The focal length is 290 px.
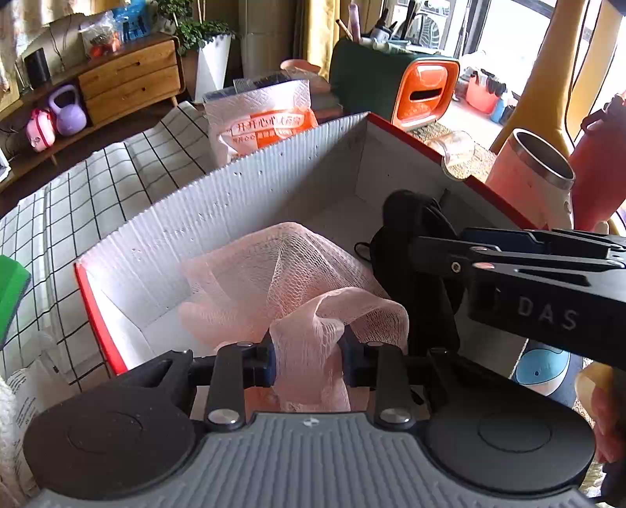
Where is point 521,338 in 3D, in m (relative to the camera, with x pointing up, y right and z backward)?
(-0.043, 0.113, -0.123)

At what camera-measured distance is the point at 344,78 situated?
36.8cm

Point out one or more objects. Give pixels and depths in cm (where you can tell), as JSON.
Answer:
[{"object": "tissue pack", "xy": [262, 121], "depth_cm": 27.0}, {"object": "pink mesh bath puff", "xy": [282, 274]}, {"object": "checked cloth", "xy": [59, 203]}]

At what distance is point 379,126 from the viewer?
0.782 feet

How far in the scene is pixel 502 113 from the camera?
1.68 meters

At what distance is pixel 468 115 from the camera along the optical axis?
1.74 m

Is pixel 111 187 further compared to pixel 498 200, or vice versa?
pixel 111 187

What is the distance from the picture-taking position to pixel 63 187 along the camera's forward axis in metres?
0.31

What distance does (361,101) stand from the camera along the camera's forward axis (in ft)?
1.22

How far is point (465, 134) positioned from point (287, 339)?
0.43 m

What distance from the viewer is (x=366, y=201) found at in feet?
1.00

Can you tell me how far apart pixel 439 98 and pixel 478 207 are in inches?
12.24

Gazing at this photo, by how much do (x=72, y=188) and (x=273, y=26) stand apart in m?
1.35

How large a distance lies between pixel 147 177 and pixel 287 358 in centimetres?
32.0

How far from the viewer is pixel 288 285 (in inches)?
5.93

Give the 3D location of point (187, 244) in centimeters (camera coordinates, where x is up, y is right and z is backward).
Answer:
(1.0, -8.6, -19.3)

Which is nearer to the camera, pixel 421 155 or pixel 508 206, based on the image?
pixel 508 206

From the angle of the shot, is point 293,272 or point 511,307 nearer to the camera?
point 511,307
